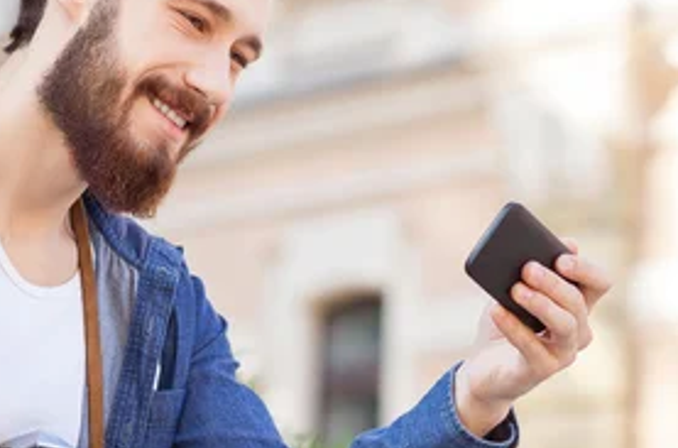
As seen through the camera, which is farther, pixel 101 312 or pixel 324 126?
pixel 324 126

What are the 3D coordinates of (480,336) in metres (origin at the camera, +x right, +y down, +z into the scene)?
(0.17, 0.13, 5.04)

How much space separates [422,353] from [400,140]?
118cm

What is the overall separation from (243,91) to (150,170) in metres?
18.9

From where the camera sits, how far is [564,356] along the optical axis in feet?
16.3

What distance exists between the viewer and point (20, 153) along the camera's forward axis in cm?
516

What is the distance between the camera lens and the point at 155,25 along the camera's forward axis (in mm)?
5118

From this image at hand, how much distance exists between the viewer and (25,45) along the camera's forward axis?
17.8 feet

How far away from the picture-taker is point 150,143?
5110 mm

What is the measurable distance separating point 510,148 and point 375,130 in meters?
1.45

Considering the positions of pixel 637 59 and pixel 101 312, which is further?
pixel 637 59

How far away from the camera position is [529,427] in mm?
20462

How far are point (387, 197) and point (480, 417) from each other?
1750cm

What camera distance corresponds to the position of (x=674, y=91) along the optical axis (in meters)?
20.3

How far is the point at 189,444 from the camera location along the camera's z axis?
5411 millimetres

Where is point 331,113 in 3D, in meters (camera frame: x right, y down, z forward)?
(-0.04, -0.59, 22.90)

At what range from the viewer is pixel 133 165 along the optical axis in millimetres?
5109

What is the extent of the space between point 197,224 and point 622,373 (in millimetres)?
4928

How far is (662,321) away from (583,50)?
64.0 inches

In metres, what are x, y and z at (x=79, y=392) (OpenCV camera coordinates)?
(-0.31, 0.20, 5.17)

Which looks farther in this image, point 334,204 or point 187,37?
point 334,204
